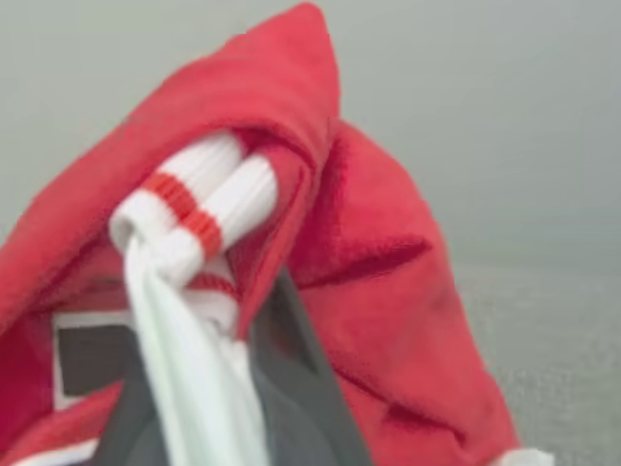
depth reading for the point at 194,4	55 centimeters
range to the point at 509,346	28 centimeters
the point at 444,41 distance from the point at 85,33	32 centimeters
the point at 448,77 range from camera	54 centimeters
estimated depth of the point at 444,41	53 centimeters
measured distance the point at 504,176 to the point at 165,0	34 centimeters
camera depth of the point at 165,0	55 centimeters
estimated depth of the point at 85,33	58 centimeters
